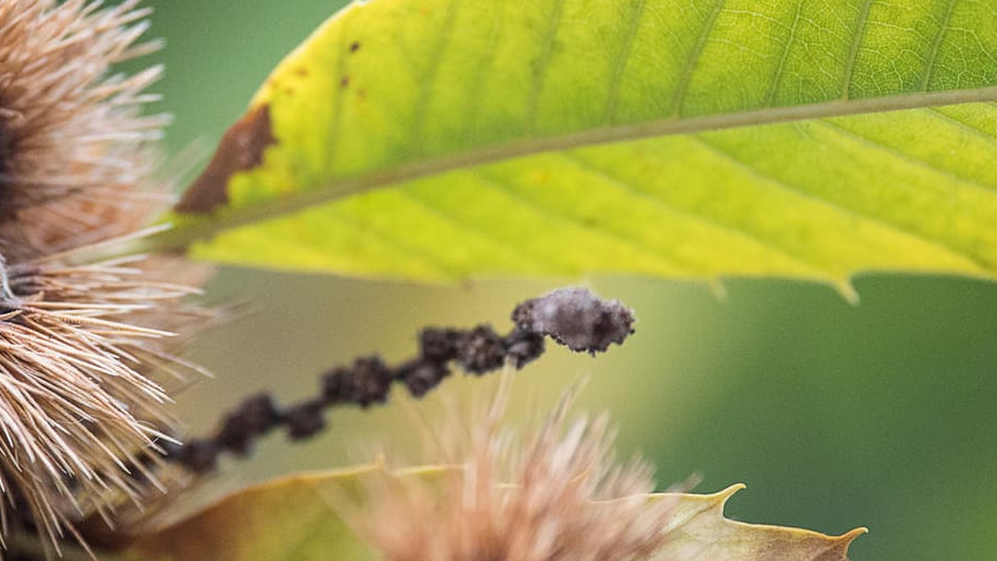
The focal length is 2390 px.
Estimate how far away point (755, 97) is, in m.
0.240
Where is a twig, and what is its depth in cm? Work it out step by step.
Position in the image: (421, 370)
Endpoints: (164, 451), (621, 304)
Apparent size = sqrt((621 - 164)^2 + (451 - 304)^2) = 480 px
Real size ≈ 4.9 cm
Distance = focal length * real size / apparent size = 2390 * 4.9 / 480 = 24.4 cm
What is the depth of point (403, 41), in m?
0.249
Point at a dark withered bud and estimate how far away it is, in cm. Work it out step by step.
Position in the image: (575, 318)
Endpoints: (512, 310), (634, 327)
Apparent size = sqrt((634 - 512)^2 + (327 - 310)^2) = 123 px
Real size ≈ 1.1 cm
Distance = focal length * real size / apparent size = 2390 * 1.1 / 123 = 21.4 cm
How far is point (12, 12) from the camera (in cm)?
24.1
